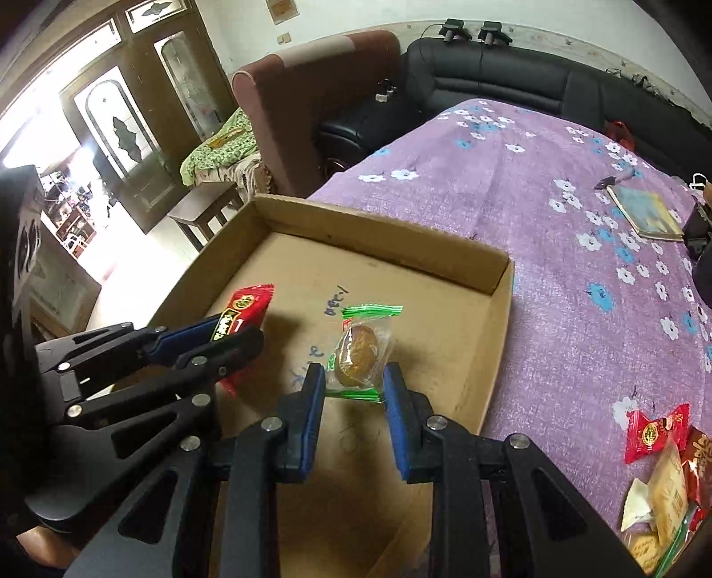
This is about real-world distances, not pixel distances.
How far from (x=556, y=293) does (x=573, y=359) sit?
0.05 meters

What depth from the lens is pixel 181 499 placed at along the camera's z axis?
4.2 cm

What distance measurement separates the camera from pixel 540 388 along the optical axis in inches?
4.97

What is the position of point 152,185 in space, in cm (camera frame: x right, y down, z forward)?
(-205.5, -115.5, 204.5)

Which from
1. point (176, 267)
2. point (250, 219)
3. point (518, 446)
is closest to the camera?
point (518, 446)

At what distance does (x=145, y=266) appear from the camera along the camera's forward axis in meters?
1.77

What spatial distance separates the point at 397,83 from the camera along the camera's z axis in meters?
1.08

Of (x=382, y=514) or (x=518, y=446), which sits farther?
(x=382, y=514)

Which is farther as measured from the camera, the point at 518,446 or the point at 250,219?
the point at 250,219

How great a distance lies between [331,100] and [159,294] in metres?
1.58

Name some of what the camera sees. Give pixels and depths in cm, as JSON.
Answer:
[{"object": "box floor", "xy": [445, 347], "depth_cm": 15.3}]

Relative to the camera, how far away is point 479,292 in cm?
16.8

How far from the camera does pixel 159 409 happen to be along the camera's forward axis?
7.2 centimetres

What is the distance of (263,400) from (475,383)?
0.397ft

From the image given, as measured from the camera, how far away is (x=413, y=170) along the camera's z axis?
0.848 feet

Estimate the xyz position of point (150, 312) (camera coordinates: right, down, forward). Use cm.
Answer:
(-133.8, 8.8, 143.4)

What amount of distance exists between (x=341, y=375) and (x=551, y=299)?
150mm

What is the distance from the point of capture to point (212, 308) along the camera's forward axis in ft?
0.66
